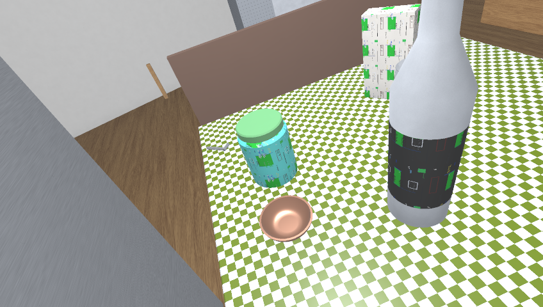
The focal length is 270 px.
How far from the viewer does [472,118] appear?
1.599ft

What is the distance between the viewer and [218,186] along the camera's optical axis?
522 millimetres

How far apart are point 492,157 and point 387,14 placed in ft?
0.966

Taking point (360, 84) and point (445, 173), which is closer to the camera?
point (445, 173)

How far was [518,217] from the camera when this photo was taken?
0.338 m

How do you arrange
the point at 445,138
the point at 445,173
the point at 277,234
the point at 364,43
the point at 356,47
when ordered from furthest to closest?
the point at 356,47, the point at 364,43, the point at 277,234, the point at 445,173, the point at 445,138

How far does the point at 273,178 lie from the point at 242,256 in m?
0.133

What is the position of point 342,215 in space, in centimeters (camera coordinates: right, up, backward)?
(10.6, -9.2, -40.4)

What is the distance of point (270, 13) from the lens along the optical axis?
1.623 meters

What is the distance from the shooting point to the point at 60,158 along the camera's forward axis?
581 millimetres

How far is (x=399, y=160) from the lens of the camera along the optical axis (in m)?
0.310

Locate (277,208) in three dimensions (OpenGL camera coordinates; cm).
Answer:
(1.0, -8.7, -43.2)

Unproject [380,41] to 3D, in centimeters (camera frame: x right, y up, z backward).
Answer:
(21.0, 21.6, -52.5)

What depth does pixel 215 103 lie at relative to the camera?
0.833 m

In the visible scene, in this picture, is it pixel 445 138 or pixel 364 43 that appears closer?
pixel 445 138

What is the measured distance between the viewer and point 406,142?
0.936 ft

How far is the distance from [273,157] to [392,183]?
17.7 cm

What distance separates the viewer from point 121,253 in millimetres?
661

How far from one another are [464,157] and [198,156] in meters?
2.022

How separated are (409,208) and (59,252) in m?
0.578

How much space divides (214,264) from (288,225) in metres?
1.181

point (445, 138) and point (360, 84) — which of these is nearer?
point (445, 138)

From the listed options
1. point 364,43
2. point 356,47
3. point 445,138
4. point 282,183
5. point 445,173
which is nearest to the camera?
point 445,138
